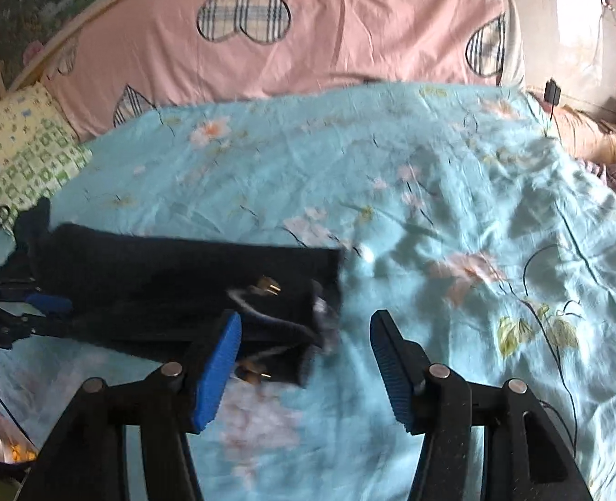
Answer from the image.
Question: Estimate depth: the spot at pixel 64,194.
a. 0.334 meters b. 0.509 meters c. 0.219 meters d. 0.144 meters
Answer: b

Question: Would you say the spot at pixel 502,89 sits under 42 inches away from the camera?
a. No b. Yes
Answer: b

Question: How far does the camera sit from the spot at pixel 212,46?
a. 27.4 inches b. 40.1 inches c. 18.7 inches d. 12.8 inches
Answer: c

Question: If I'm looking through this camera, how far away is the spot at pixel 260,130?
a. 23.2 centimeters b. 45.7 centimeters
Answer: b

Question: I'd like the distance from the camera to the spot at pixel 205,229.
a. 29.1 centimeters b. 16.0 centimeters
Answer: a

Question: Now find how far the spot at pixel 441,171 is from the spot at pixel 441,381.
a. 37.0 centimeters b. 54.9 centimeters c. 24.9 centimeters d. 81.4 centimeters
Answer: c

